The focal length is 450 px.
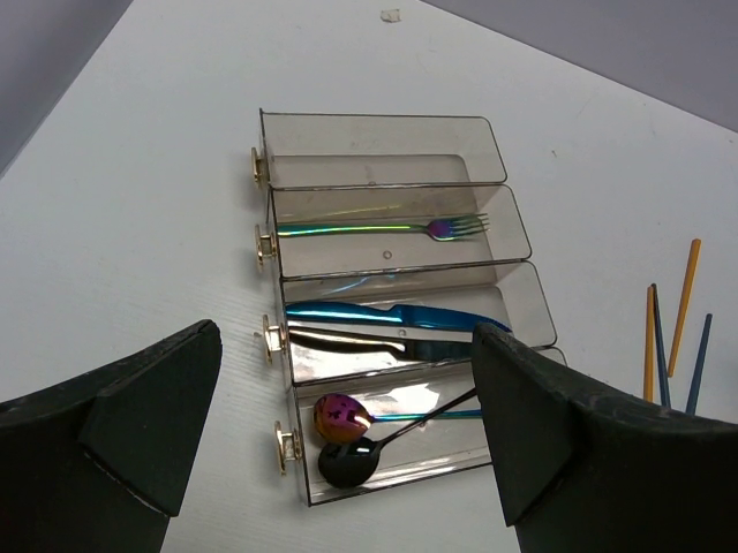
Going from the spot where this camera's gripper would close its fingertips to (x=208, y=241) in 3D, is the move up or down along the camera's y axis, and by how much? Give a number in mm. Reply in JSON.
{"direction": "up", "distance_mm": 52}

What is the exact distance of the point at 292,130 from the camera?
422mm

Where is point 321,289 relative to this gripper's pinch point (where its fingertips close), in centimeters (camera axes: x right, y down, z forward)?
(-2.8, -0.9, 24.1)

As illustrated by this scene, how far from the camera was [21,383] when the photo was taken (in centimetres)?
33.5

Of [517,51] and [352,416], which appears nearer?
[352,416]

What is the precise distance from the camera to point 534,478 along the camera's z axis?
94 mm

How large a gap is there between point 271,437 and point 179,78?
367 millimetres

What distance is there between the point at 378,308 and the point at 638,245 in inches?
12.83

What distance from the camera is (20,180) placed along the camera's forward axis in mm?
389

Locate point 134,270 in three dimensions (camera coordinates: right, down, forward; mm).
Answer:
(-192, -9, 383)

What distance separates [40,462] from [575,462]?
0.085m

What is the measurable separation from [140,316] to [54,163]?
16.7 cm

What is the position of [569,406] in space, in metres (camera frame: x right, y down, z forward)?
(0.037, 0.022, 0.079)

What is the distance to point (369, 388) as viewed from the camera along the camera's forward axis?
38.7cm

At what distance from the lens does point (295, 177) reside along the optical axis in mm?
449

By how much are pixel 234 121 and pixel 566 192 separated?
14.87 inches

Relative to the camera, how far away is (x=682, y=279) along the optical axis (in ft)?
1.683

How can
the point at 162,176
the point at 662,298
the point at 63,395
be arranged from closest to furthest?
the point at 63,395, the point at 162,176, the point at 662,298

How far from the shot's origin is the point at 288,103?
0.482m

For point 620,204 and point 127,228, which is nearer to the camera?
point 127,228

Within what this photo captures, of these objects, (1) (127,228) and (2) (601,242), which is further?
(2) (601,242)

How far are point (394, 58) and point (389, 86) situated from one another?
0.048 metres

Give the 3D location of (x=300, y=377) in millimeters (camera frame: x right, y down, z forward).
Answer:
(-50, 81, 379)

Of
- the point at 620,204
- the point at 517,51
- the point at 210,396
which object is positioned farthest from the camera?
the point at 517,51

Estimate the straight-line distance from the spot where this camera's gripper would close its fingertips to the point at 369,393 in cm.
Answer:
25.0

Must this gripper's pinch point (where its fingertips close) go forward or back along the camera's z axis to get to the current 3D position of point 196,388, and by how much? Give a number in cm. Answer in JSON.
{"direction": "back", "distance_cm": 2.1}

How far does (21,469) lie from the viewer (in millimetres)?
64
